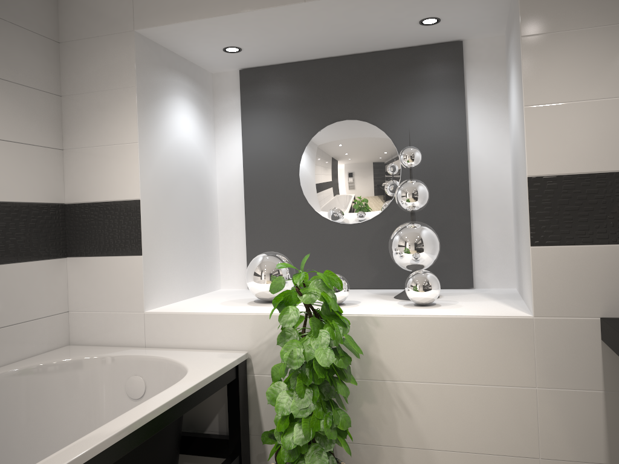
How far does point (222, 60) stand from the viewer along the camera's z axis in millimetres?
3209

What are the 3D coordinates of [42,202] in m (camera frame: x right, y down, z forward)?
(-1.31, -0.06, 2.64)

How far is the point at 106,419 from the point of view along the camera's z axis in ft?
8.10

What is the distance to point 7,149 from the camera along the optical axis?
2448 mm

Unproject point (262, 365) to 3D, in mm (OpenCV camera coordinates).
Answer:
(-215, 693, 2461)

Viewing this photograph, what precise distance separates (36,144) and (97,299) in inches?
32.4

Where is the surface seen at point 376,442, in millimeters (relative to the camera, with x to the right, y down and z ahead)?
(288, 983, 2308)

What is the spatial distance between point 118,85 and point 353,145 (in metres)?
1.32

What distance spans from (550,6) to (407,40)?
0.97 metres

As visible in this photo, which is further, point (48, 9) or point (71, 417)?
point (48, 9)

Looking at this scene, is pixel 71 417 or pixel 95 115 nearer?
pixel 71 417

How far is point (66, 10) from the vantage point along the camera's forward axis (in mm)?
2779

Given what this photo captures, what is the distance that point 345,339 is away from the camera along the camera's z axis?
7.11ft

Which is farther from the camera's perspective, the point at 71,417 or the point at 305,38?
the point at 305,38

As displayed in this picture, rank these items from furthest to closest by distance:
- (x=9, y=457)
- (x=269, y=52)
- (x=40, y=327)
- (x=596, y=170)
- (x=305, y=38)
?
1. (x=269, y=52)
2. (x=305, y=38)
3. (x=40, y=327)
4. (x=9, y=457)
5. (x=596, y=170)

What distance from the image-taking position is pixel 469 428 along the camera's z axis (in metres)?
2.20

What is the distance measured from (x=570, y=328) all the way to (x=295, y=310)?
1072mm

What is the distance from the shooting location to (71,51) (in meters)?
2.77

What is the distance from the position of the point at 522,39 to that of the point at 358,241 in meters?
1.45

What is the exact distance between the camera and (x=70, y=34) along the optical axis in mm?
2771

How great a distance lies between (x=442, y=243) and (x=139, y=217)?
1.64 metres

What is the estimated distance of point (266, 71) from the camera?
10.9 ft

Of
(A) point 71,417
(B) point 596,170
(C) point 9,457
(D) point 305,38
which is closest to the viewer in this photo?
(B) point 596,170
